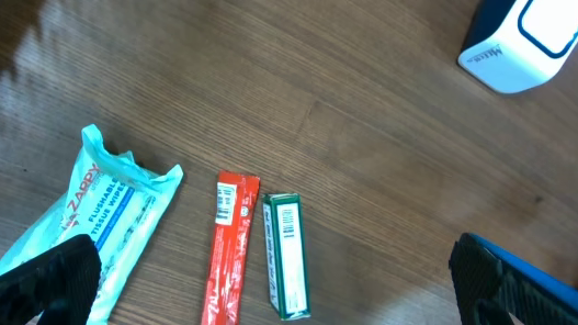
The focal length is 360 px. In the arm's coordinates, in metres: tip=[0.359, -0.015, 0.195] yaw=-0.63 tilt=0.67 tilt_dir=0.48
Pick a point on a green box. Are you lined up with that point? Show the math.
Green box: at (290, 293)
Going straight down, the gripper lands at: (191, 200)
Error right in the picture ≈ 0.074 m
Error up in the picture ≈ -0.069 m
Picture right, in the arm's axes = (cos(yaw), sin(yaw)) = (cos(-0.63), sin(-0.63)) = (0.808, -0.589)
Picture up, in the arm's axes = (-sin(yaw), cos(yaw)) = (0.589, 0.808)
Move = error right * picture right + error up * picture up = 0.074 * (0.808, -0.589) + (-0.069) * (0.589, 0.808) = (0.019, -0.099) m
New position = tip + move = (0.359, -0.015) + (0.019, -0.099) = (0.378, -0.114) m
Distance to move = sqrt(0.019^2 + (-0.099)^2) = 0.101 m
Lined up (within 0.02 m)? 0.101 >= 0.02, so no
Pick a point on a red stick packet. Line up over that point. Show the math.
Red stick packet: at (238, 187)
Going straight down, the gripper lands at: (191, 200)
Error right in the picture ≈ 0.038 m
Error up in the picture ≈ 0.011 m
Picture right, in the arm's axes = (cos(yaw), sin(yaw)) = (cos(-0.63), sin(-0.63)) = (0.808, -0.589)
Picture up, in the arm's axes = (-sin(yaw), cos(yaw)) = (0.589, 0.808)
Move = error right * picture right + error up * picture up = 0.038 * (0.808, -0.589) + 0.011 * (0.589, 0.808) = (0.037, -0.013) m
New position = tip + move = (0.359, -0.015) + (0.037, -0.013) = (0.396, -0.028) m
Distance to move = sqrt(0.037^2 + (-0.013)^2) = 0.039 m
Lined up to begin with (within 0.02 m)? 0.039 >= 0.02, so no
